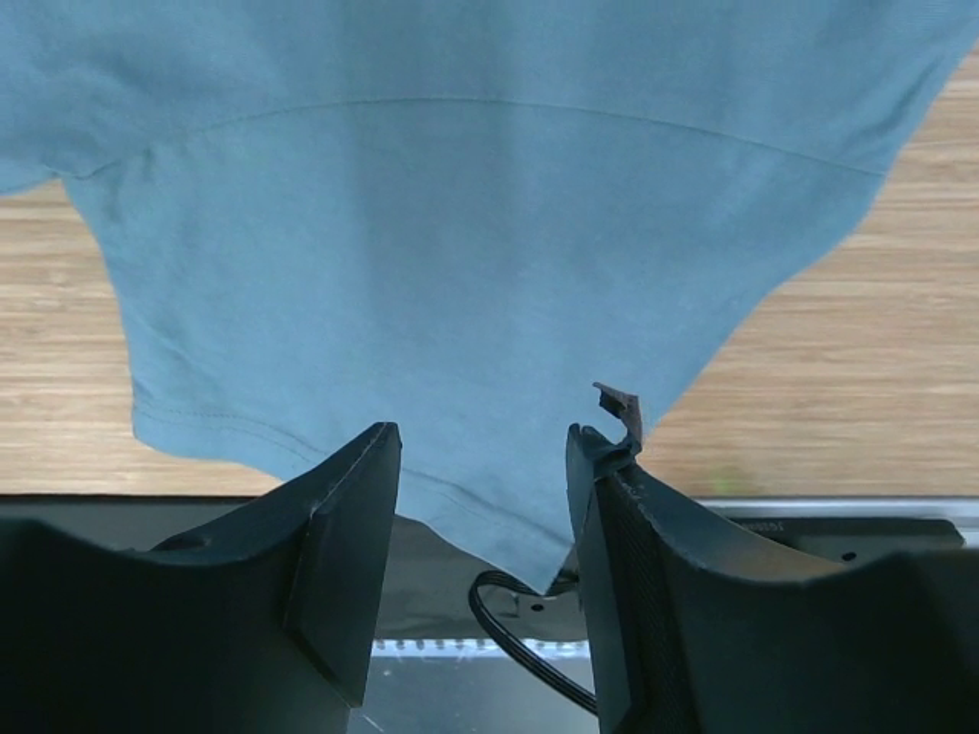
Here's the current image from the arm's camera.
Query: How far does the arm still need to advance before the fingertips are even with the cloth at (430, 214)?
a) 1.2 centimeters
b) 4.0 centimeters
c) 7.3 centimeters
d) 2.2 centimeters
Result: c)
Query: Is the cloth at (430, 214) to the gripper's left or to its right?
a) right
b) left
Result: b)
